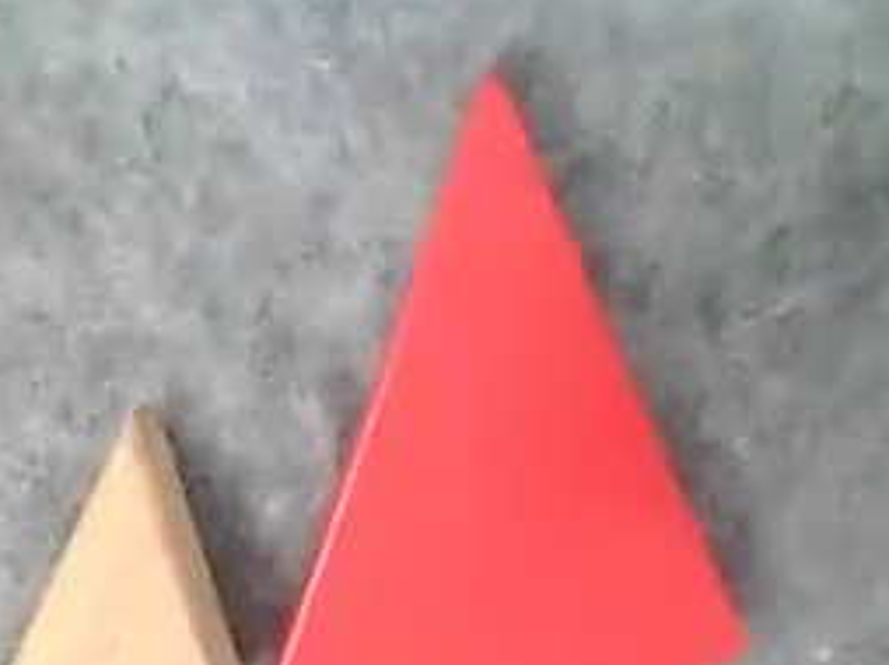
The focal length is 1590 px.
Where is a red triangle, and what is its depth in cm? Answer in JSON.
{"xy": [509, 579], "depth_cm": 17.7}
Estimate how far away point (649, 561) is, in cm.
17.7
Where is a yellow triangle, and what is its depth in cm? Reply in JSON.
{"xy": [127, 649], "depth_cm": 17.9}
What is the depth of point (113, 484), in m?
0.174
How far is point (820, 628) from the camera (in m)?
0.184
